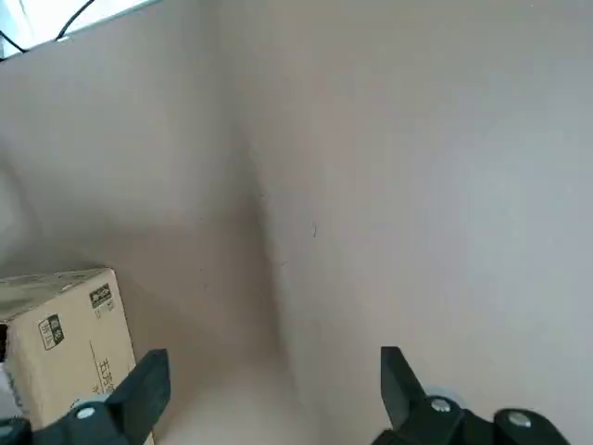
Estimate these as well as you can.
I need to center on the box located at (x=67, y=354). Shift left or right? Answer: left
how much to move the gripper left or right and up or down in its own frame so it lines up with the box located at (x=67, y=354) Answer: left 29.2 centimetres / down 14.9 centimetres
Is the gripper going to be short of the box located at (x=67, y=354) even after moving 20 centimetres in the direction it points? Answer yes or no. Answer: yes
